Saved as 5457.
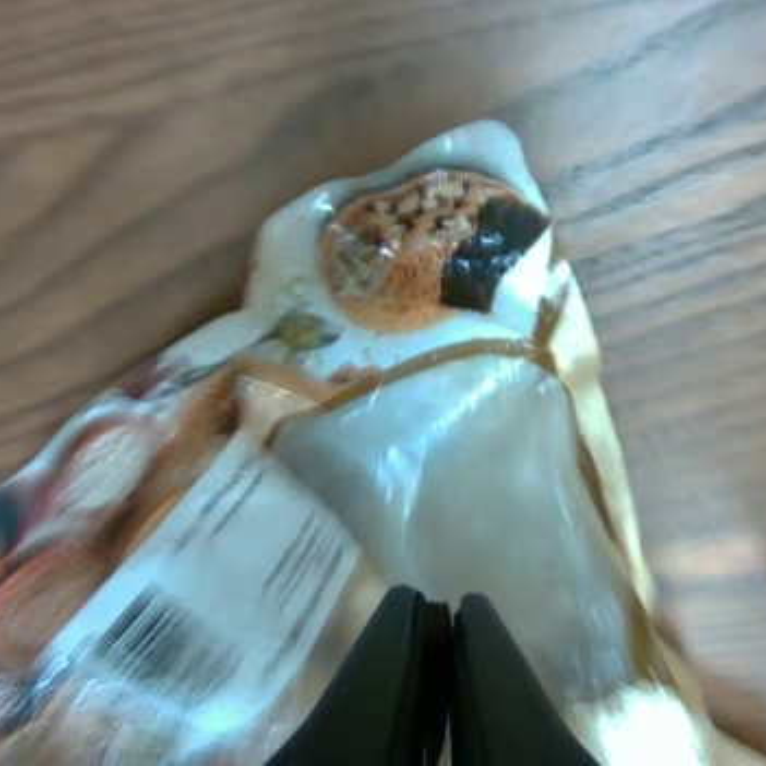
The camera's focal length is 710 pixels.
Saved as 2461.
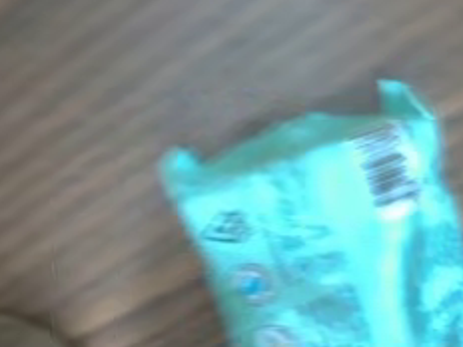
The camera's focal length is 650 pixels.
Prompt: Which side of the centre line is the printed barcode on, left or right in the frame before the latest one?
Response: Left

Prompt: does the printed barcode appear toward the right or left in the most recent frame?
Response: Right

